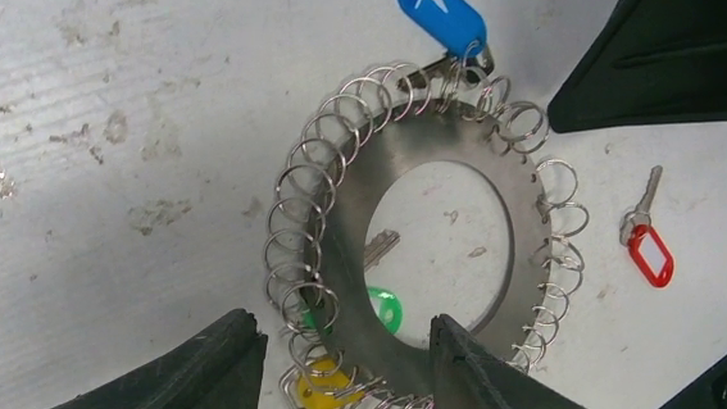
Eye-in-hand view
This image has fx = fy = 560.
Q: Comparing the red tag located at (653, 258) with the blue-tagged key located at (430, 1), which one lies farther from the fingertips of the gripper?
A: the red tag
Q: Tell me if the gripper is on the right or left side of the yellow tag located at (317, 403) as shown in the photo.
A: right
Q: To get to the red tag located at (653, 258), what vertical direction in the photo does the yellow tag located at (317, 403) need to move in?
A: up
